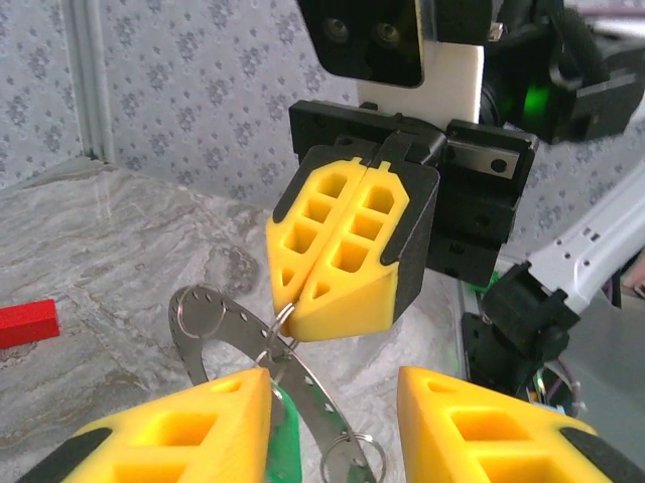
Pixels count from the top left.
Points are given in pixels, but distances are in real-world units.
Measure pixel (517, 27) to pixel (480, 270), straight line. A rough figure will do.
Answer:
approx. 13 cm
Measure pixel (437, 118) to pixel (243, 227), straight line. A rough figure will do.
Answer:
approx. 53 cm
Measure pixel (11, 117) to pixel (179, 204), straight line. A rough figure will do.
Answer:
approx. 29 cm
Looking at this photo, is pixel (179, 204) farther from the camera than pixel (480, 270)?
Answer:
yes
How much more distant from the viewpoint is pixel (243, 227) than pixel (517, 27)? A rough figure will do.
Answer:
approx. 46 cm
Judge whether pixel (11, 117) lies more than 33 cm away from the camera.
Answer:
yes
